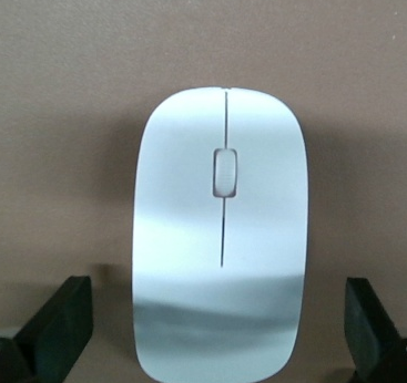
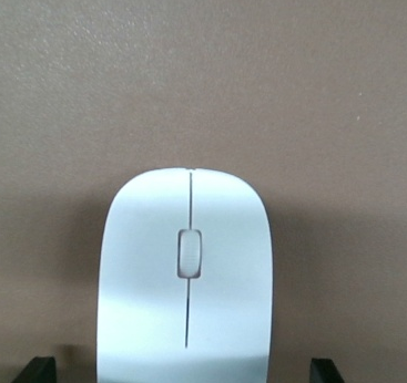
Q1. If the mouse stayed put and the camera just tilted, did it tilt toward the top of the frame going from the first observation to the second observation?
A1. Yes

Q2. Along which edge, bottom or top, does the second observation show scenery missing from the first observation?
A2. Top

